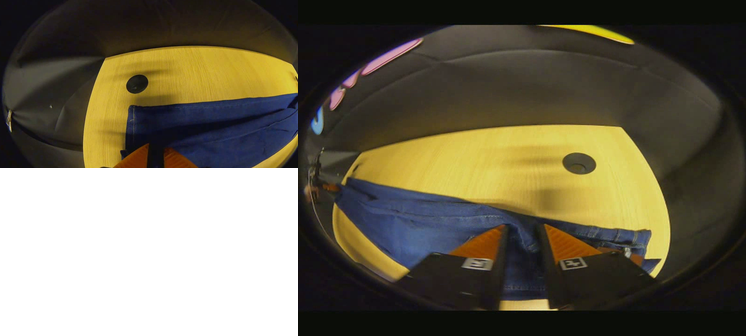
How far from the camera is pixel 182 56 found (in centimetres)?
25.4

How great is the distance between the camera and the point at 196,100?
180 mm

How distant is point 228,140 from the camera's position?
0.369 feet

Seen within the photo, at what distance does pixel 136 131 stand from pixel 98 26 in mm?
258

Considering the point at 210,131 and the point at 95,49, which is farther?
the point at 95,49

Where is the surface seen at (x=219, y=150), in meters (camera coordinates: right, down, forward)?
(0.117, 0.122, 0.107)

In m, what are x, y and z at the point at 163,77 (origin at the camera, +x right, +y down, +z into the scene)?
(0.031, -0.017, 0.228)

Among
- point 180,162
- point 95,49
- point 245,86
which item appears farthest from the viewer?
point 95,49

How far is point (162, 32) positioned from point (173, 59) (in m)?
0.085

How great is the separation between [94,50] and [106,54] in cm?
4.2

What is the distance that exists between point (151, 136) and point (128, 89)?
12.6 centimetres

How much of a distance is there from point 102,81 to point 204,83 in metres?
0.257

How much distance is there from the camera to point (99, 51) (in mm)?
275

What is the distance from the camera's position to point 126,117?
0.197 meters

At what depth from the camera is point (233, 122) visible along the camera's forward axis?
0.130 meters

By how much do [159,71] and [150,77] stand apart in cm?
2.7

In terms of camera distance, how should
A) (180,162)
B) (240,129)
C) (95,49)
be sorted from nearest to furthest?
(180,162), (240,129), (95,49)

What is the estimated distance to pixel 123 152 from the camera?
0.470 feet

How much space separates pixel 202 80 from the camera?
203 mm

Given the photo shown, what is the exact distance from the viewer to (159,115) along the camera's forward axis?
17.6 cm

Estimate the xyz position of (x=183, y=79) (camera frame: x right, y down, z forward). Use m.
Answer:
(0.074, -0.013, 0.215)

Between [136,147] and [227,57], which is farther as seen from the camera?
[227,57]

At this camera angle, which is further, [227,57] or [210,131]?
[227,57]
